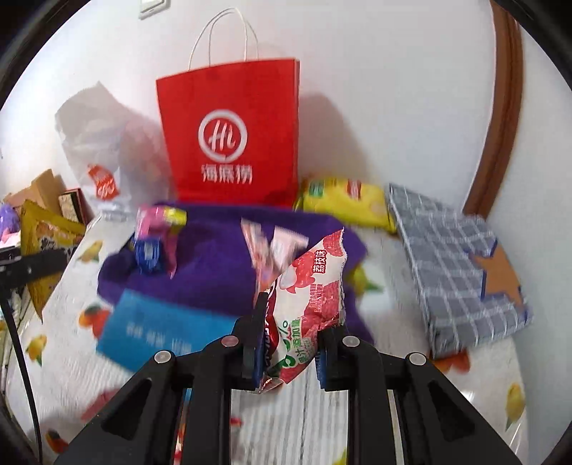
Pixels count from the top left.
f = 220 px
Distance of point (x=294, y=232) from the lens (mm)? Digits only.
353

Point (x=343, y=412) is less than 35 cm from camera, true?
Yes

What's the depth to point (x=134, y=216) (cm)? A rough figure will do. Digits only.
39

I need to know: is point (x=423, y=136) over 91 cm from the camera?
No

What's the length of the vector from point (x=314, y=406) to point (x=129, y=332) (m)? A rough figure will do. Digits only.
0.20

